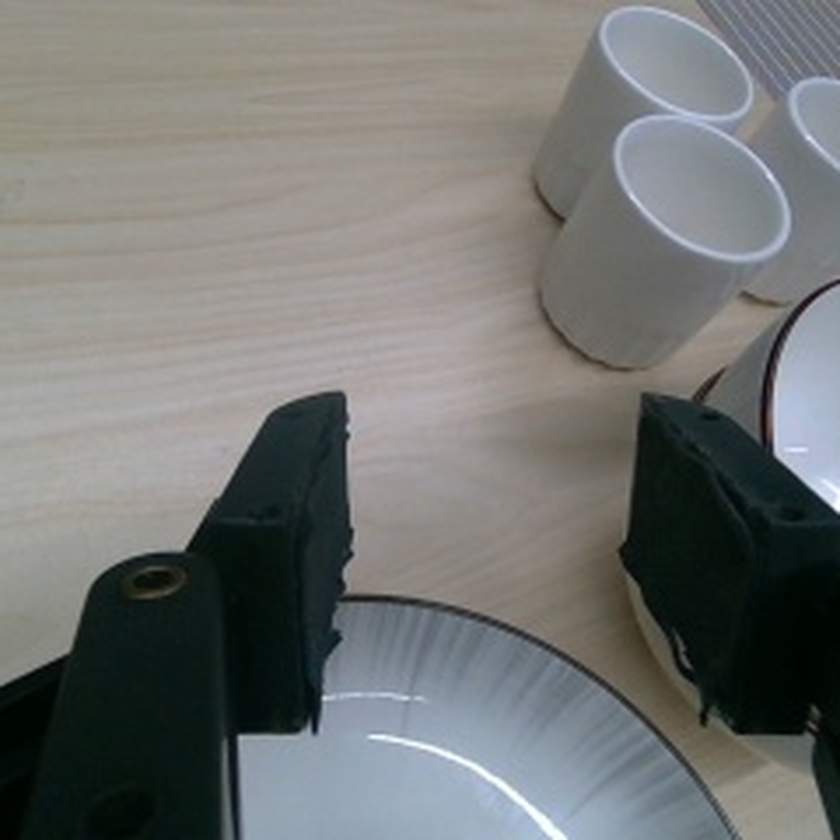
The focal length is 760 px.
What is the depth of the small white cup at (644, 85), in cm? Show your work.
Actual size ≈ 7.3 cm
Edges: (546, 134), (721, 47)
Size in the image = √((721 - 546)² + (134 - 47)²) = 195 px
Depth = focal length × actual size / size in the image = 760 × 7.3 / 195 = 28.5 cm
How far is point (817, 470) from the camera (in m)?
0.209
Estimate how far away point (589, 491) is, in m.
0.253
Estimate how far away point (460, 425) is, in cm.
25.2
